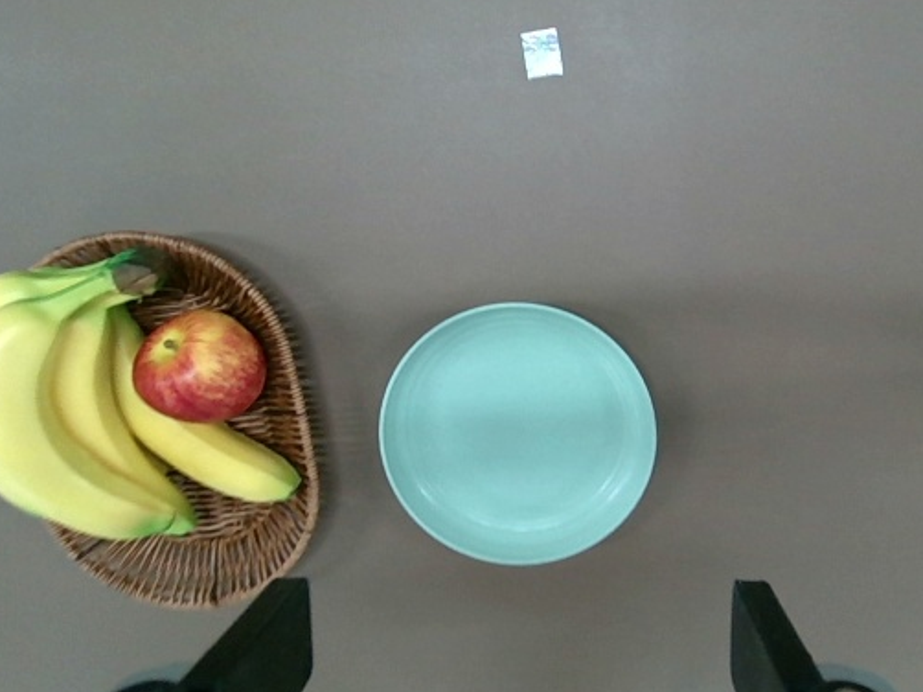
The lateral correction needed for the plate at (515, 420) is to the left.
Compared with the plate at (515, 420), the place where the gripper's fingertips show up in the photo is lower.
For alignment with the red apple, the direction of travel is left.
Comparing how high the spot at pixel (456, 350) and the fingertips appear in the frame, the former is higher.
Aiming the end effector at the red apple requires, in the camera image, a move up.
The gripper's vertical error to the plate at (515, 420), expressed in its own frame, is 3.9 cm down.
